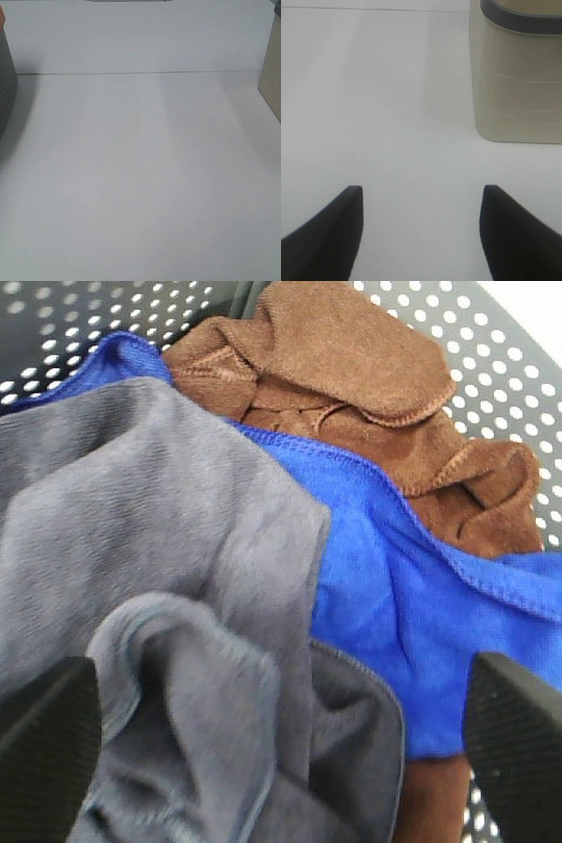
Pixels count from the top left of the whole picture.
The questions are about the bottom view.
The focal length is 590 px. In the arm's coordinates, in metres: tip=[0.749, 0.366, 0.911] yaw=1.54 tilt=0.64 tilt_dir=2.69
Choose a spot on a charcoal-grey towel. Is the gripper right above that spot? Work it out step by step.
Charcoal-grey towel: at (141, 545)
Where the gripper would land: (223, 688)
Offset right in the picture ≈ -0.022 m
Offset up in the picture ≈ 0.048 m
Picture right, in the arm's axes = (cos(yaw), sin(yaw)) = (cos(1.54), sin(1.54)) = (0.031, 1.000)
Picture up, in the arm's axes = (-sin(yaw), cos(yaw)) = (-1.000, 0.031)
Move = offset right × picture right + offset up × picture up = -0.022 × (0.031, 1.000) + 0.048 × (-1.000, 0.031) = (-0.049, -0.021) m
Goal = tip + move = (0.749, 0.366) + (-0.049, -0.021) = (0.700, 0.345) m
Length of the move = √((-0.049)² + (-0.021)²) = 0.053 m
Lined up (within 0.02 m)? 0.053 ≥ 0.02, so no
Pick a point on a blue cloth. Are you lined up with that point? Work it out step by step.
Blue cloth: at (415, 605)
Where the gripper would land: (223, 688)
Offset right in the picture ≈ 0.104 m
Offset up in the picture ≈ 0.035 m
Picture right, in the arm's axes = (cos(yaw), sin(yaw)) = (cos(1.54), sin(1.54)) = (0.031, 1.000)
Picture up, in the arm's axes = (-sin(yaw), cos(yaw)) = (-1.000, 0.031)
Move = offset right × picture right + offset up × picture up = 0.104 × (0.031, 1.000) + 0.035 × (-1.000, 0.031) = (-0.032, 0.105) m
Goal = tip + move = (0.749, 0.366) + (-0.032, 0.105) = (0.717, 0.471) m
Length of the move = √((-0.032)² + 0.105²) = 0.110 m
Lined up (within 0.02 m)? 0.110 ≥ 0.02, so no
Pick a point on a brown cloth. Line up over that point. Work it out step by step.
Brown cloth: at (355, 389)
Where the gripper would land: (223, 688)
Offset right in the picture ≈ 0.072 m
Offset up in the picture ≈ 0.132 m
Picture right, in the arm's axes = (cos(yaw), sin(yaw)) = (cos(1.54), sin(1.54)) = (0.031, 1.000)
Picture up, in the arm's axes = (-sin(yaw), cos(yaw)) = (-1.000, 0.031)
Move = offset right × picture right + offset up × picture up = 0.072 × (0.031, 1.000) + 0.132 × (-1.000, 0.031) = (-0.130, 0.076) m
Goal = tip + move = (0.749, 0.366) + (-0.130, 0.076) = (0.619, 0.442) m
Length of the move = √((-0.130)² + 0.076²) = 0.151 m
Already lined up (within 0.02 m)? 0.151 ≥ 0.02, so no
